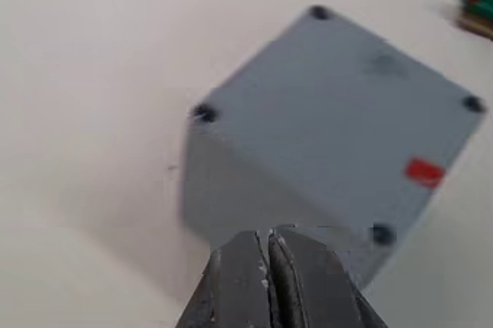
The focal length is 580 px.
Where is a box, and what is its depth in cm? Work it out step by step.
Pixel: (327, 139)
Edges: (215, 87), (416, 218)
Size in pixels = √((416 − 215)² + (218 − 87)²) = 240 px
Actual size ≈ 7.2 cm
Distance = focal length × actual size / size in pixels = 580 × 7.2 / 240 = 17.4 cm
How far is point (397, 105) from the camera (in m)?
0.190
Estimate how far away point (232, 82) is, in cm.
18.2
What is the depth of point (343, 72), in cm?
19.4
